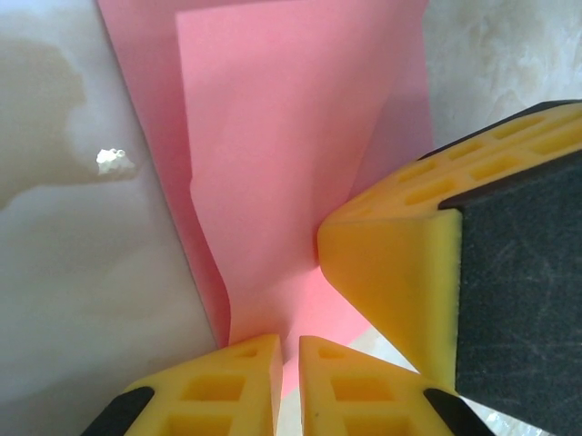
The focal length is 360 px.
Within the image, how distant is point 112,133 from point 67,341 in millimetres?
40

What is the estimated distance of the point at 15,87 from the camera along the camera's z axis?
0.056 m

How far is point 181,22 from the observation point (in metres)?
0.069

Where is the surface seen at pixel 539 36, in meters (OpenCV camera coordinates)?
(0.119, -0.087, 0.166)

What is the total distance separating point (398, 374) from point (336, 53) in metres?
0.079

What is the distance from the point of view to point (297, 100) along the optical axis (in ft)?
0.290

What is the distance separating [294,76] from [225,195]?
1.33 inches

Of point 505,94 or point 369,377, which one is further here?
point 505,94

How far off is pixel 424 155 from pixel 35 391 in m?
0.116

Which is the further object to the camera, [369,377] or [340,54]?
[340,54]

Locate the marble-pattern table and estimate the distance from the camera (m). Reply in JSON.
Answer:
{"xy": [73, 300], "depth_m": 0.065}

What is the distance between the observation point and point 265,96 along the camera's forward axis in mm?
83

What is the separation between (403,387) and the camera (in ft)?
0.211

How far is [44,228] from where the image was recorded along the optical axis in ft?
0.200

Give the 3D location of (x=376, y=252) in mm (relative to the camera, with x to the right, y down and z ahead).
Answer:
(18, 6, 70)

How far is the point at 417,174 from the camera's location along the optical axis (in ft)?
0.312

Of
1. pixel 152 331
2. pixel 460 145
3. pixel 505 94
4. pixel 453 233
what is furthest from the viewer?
pixel 505 94

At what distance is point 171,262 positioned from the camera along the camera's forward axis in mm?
75
